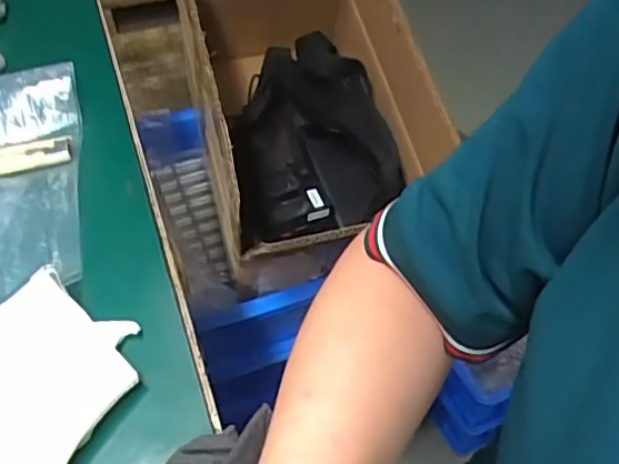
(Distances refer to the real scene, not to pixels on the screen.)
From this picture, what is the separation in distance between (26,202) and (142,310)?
0.346ft

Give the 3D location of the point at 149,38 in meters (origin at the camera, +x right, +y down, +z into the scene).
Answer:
(-0.300, -0.364, 1.230)

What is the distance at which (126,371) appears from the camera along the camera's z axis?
0.31m

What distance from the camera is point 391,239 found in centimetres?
31.9

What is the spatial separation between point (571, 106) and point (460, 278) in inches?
3.55

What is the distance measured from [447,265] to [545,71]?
0.09m

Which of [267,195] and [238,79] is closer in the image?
[267,195]

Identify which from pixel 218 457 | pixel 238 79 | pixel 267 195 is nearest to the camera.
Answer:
pixel 218 457

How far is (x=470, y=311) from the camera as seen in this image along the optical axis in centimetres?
29.1

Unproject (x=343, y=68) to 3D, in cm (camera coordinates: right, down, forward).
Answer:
(3.6, -17.2, 68.3)

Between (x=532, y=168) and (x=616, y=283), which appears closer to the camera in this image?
(x=616, y=283)

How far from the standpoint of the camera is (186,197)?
69.6 cm

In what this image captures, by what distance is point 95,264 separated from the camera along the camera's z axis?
0.35 metres

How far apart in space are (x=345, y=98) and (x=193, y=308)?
11.38 inches

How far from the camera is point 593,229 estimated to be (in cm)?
22.7

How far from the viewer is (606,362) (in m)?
0.22

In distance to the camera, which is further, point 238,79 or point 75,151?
point 238,79

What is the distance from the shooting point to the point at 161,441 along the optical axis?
29.8 centimetres

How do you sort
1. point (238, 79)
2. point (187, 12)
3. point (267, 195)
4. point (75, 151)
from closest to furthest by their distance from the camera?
point (75, 151) < point (187, 12) < point (267, 195) < point (238, 79)

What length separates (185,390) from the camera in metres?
0.31

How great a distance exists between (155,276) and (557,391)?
0.21 m

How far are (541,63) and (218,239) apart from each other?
479mm

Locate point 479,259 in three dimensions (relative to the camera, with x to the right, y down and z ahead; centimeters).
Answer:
(7.4, 1.2, 28.2)
